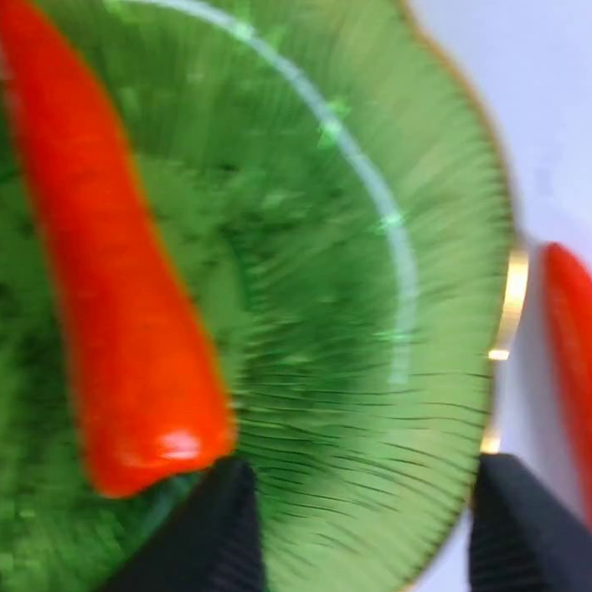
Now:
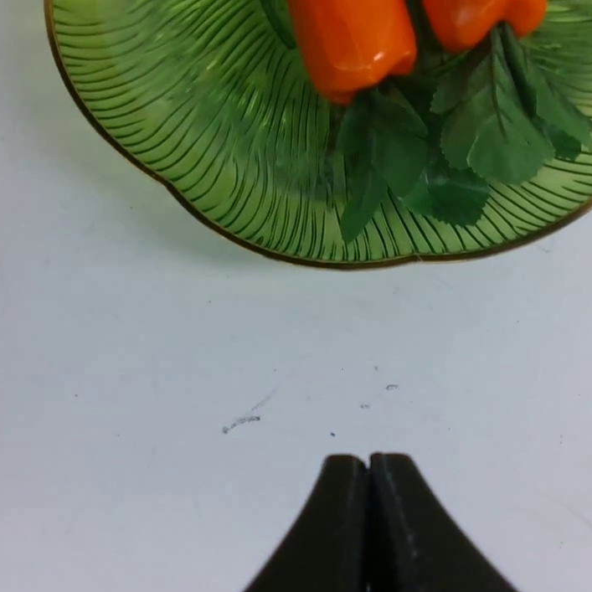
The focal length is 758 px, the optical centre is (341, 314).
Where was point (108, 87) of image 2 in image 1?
out of view
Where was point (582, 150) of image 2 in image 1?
out of view
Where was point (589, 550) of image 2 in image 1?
out of view
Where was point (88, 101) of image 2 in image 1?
out of view
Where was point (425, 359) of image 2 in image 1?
out of view
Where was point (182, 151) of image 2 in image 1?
out of view
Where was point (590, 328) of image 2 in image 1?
out of view
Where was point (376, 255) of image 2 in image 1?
out of view
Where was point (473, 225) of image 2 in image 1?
out of view
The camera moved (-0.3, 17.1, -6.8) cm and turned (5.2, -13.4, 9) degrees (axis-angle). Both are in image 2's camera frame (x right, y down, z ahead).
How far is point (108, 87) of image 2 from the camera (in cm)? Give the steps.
Match in image 1: out of view, so can't triangulate
Depth by eye ≈ 27.4 cm
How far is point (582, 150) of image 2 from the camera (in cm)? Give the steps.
Match in image 1: out of view, so can't triangulate
Depth by eye ≈ 25.3 cm
